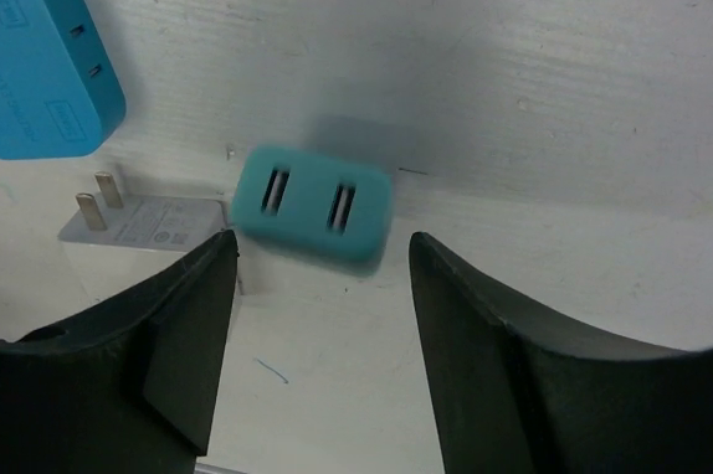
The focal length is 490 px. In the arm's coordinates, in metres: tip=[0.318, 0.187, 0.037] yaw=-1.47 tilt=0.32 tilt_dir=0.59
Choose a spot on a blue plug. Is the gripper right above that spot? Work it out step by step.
Blue plug: at (11, 51)
Where the gripper would land: (322, 242)
Gap right in the picture ≈ -0.092 m
Gap up in the picture ≈ 0.053 m
Picture right, in the arm's axes = (cos(yaw), sin(yaw)) = (cos(-1.47), sin(-1.47)) = (0.101, -0.995)
Picture up, in the arm's axes = (-sin(yaw), cos(yaw)) = (0.995, 0.101)
Move = gap right × picture right + gap up × picture up = -0.092 × (0.101, -0.995) + 0.053 × (0.995, 0.101) = (0.043, 0.097) m
Target = tip + move = (0.318, 0.187) + (0.043, 0.097) = (0.361, 0.284) m
Length of the move = √(0.043² + 0.097²) = 0.106 m
Lined up (within 0.02 m)? 0.106 ≥ 0.02, so no
